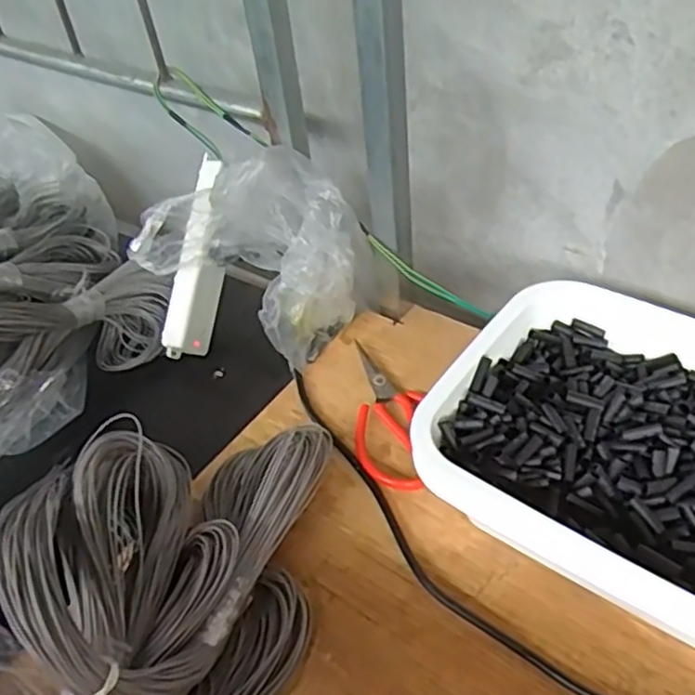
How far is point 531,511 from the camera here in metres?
0.464

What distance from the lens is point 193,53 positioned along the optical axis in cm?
72.1

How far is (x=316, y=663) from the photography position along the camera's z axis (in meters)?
0.441

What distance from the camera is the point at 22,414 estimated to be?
0.656 metres

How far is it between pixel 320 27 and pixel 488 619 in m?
0.509

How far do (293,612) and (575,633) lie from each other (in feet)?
0.586

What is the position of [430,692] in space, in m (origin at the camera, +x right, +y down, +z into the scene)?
(0.050, 0.208, 0.423)

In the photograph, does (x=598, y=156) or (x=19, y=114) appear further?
(x=19, y=114)

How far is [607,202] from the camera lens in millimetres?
558

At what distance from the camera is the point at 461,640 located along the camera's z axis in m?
0.442

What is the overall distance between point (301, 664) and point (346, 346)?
0.281 metres

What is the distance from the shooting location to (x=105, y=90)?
86.6 centimetres

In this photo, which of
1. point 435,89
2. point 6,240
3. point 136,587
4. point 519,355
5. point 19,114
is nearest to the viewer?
point 136,587

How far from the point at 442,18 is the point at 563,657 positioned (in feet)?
1.508

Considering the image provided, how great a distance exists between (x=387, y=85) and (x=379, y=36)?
0.117ft

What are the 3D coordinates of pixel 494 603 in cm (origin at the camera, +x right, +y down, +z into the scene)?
(9.6, 16.6, 45.6)

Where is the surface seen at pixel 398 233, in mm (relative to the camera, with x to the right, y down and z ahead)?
(43, -96, 593)

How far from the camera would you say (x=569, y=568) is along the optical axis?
461 millimetres

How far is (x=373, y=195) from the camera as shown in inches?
22.81

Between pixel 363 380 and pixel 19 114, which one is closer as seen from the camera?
pixel 363 380

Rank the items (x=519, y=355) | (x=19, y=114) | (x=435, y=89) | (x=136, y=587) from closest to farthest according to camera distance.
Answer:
(x=136, y=587) → (x=519, y=355) → (x=435, y=89) → (x=19, y=114)

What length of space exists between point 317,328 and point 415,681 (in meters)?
0.314
